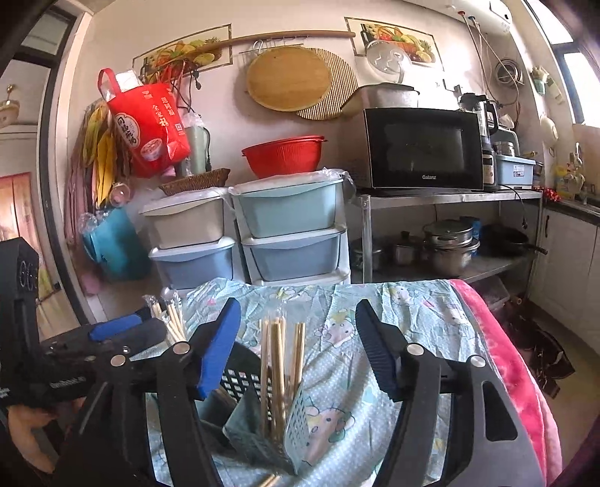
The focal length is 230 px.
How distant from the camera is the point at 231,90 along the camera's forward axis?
33.15 inches

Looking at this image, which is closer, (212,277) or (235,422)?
(235,422)

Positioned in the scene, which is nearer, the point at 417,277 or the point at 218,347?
the point at 218,347

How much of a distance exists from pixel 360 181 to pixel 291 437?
77.2 centimetres

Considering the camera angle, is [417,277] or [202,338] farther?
[417,277]

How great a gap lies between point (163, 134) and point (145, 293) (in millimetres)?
868

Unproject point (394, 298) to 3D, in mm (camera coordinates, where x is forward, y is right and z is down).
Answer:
(508, 231, 123)

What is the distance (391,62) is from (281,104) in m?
0.594

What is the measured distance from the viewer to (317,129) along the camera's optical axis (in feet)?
3.037

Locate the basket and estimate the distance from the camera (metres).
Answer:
(262, 416), 0.195 metres

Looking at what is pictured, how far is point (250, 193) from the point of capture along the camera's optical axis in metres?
0.639

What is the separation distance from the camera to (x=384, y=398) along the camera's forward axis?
26.4 cm

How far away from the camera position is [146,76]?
2.464ft

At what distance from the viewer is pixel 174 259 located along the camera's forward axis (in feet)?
2.318

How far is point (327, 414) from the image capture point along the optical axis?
0.847 feet

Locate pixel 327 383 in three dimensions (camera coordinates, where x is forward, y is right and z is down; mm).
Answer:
(313, 47, 214)

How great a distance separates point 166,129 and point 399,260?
1122mm

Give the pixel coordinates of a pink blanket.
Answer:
(506, 367)

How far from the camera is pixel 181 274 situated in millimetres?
746
